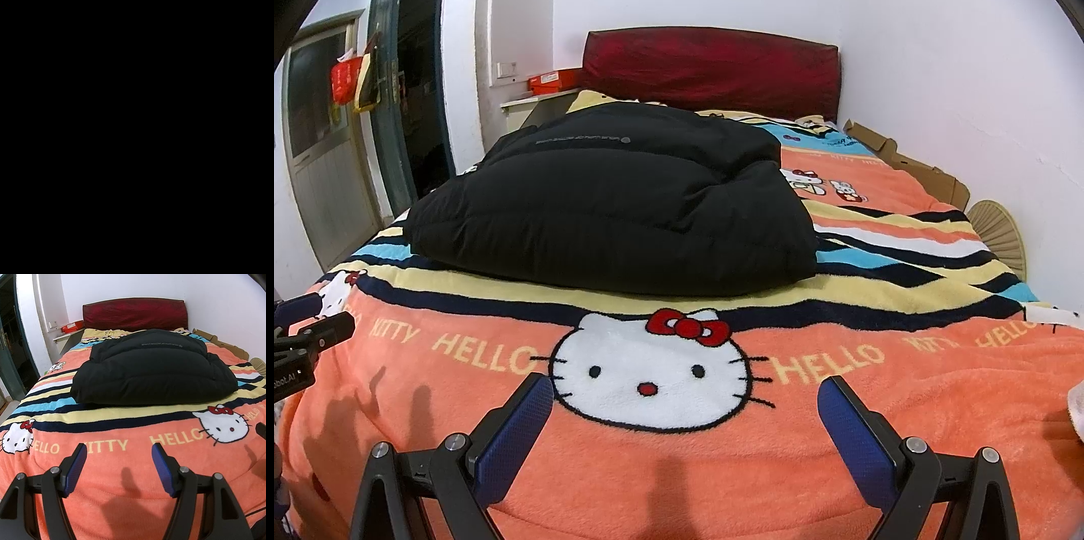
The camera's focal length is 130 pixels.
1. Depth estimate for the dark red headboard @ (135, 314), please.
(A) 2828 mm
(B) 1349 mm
B
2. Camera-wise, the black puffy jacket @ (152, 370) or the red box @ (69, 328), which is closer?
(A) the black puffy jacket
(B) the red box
A
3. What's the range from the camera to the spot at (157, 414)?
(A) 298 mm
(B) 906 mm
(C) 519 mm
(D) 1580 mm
A
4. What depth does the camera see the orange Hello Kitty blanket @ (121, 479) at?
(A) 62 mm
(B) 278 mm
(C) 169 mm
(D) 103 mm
C
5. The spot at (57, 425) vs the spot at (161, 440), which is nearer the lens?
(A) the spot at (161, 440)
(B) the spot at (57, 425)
A
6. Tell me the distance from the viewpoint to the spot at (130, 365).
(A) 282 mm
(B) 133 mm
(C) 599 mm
A
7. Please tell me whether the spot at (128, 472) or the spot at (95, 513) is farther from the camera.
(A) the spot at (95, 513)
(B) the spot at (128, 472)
B
